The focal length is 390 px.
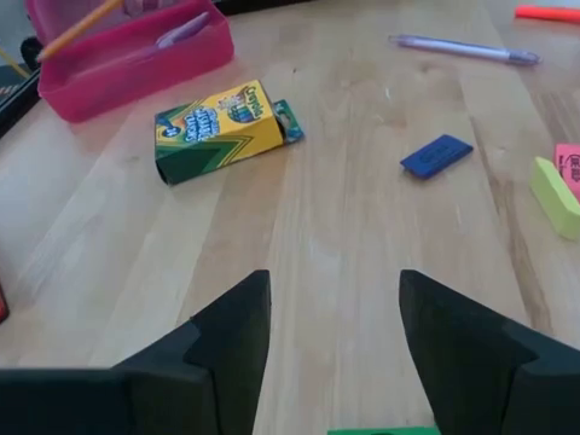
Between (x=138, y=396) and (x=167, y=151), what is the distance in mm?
276

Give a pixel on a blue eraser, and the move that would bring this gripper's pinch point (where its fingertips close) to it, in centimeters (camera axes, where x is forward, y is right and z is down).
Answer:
(436, 157), offset (14.7, 8.4, -6.0)

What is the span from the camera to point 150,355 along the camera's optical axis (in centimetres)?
6.2

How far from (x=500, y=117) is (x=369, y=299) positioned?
175 mm

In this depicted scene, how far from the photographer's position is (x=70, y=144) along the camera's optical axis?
0.39 metres

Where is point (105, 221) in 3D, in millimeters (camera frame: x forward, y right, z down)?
(296, -138, 3)

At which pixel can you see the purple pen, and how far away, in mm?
(462, 48), 346 mm

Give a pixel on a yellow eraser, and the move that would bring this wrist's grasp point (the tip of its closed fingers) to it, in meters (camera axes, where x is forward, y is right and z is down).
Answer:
[560, 197], offset (0.092, 0.129, -0.031)

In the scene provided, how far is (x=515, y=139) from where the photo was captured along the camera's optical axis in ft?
0.85

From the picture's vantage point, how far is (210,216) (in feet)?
0.90

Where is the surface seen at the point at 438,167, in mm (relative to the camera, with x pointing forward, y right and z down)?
(251, 96, -32)

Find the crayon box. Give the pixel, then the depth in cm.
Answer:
[219, 127], 30.4 cm

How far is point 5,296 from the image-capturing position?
265mm

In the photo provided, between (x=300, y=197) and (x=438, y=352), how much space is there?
191mm

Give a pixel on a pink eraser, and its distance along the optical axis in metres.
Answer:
(575, 173), 0.221 metres

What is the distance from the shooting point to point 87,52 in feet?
1.64

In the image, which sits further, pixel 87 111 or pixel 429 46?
pixel 87 111

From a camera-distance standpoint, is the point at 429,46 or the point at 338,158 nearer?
the point at 338,158

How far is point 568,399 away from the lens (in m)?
0.05

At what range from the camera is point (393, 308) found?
0.643 feet

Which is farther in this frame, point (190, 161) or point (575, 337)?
point (190, 161)

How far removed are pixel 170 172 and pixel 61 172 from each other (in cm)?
13.3
